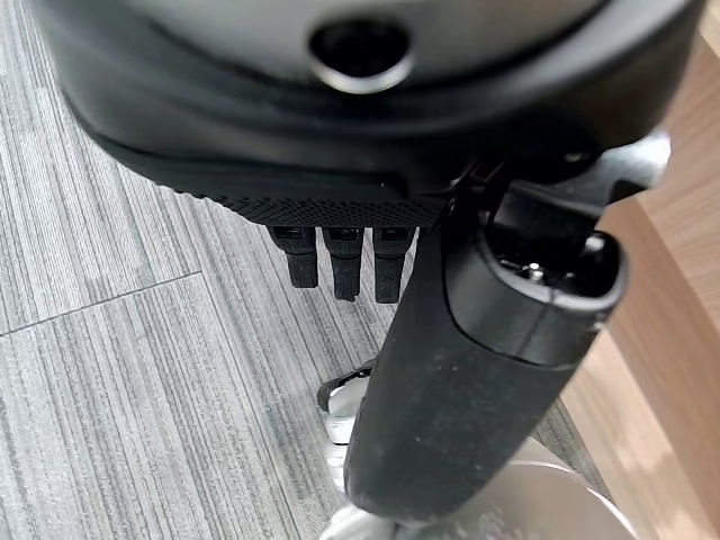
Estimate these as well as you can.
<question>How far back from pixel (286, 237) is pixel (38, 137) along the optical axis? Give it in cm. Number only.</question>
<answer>46.6</answer>
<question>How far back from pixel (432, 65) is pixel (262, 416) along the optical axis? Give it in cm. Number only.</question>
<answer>48.0</answer>
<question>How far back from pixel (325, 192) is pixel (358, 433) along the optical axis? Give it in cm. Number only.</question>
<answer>3.3</answer>
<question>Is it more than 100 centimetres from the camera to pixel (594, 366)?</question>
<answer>No.</answer>
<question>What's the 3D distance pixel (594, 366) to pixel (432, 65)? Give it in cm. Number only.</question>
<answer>69.6</answer>
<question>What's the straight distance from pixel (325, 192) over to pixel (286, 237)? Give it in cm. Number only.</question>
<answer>6.8</answer>
